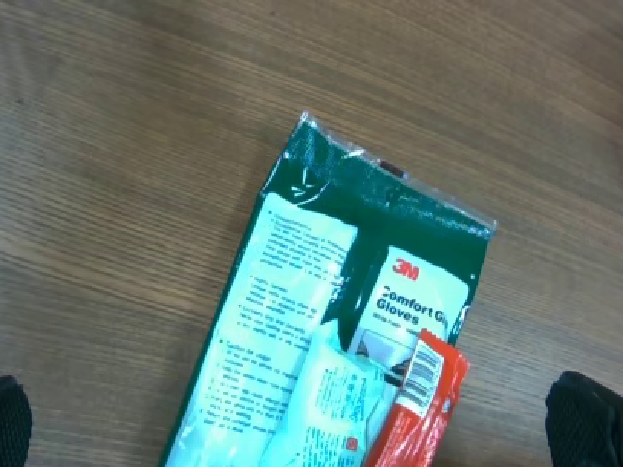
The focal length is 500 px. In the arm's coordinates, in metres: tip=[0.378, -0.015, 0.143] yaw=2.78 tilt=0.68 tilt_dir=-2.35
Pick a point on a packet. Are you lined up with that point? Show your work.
Packet: at (360, 254)
Spot straight below the gripper: (184, 344)
Gap right in the image ≈ 0.087 m
Gap up in the image ≈ 0.046 m
Image right, in the arm's axes = (cos(yaw), sin(yaw)) = (cos(2.78), sin(2.78)) = (-0.935, 0.354)
Image up, in the arm's axes = (-sin(yaw), cos(yaw)) = (-0.354, -0.935)
Move = gap right · image right + gap up · image up = 0.087 · (-0.935, 0.354) + 0.046 · (-0.354, -0.935) = (-0.098, -0.012) m
New position = tip + move = (0.378, -0.015) + (-0.098, -0.012) = (0.280, -0.027) m
Distance to move = √((-0.098)² + (-0.012)²) = 0.099 m
Lined up (within 0.02 m)? 0.099 ≥ 0.02, so no
